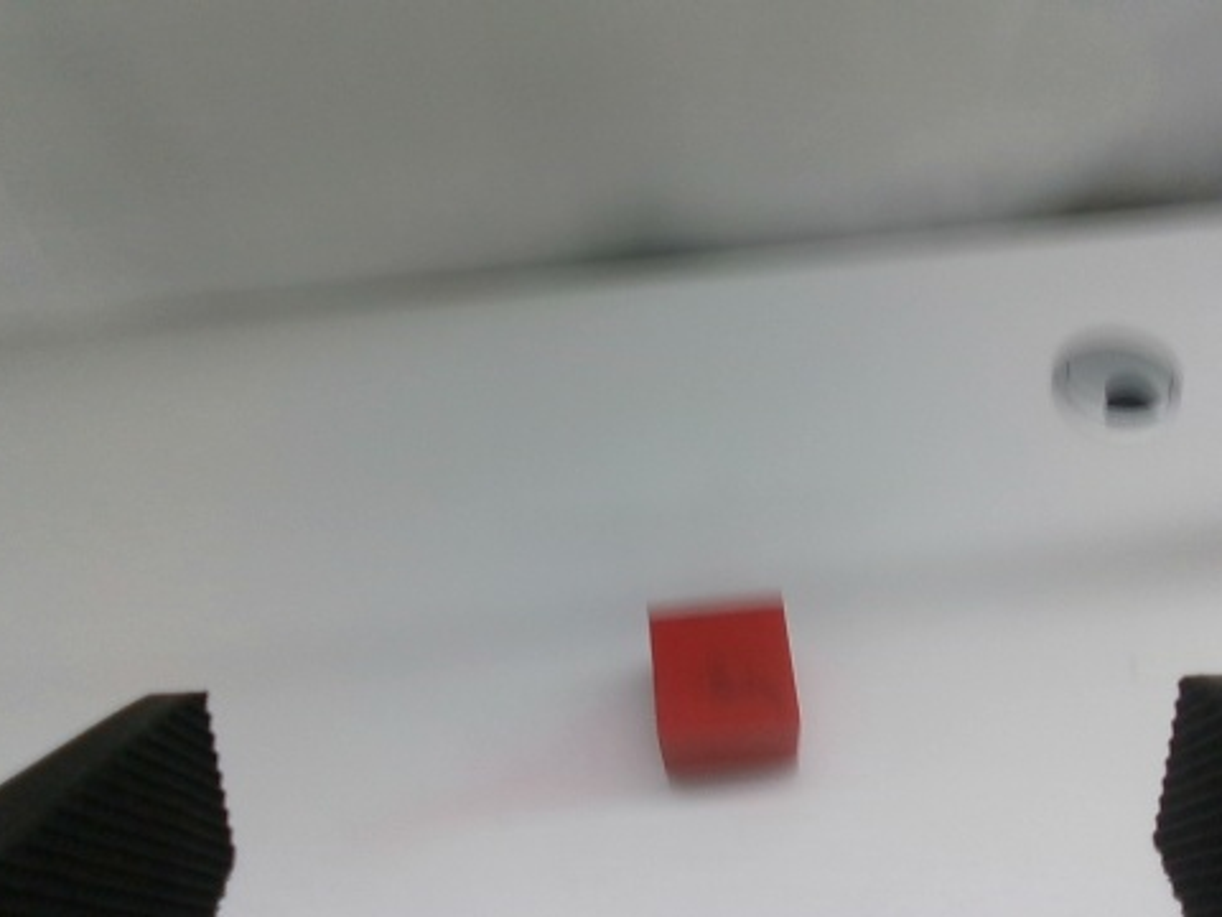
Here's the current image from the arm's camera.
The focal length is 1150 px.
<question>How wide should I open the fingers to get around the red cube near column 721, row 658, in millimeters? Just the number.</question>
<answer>49</answer>
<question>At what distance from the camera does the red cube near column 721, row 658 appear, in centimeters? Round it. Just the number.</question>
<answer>41</answer>
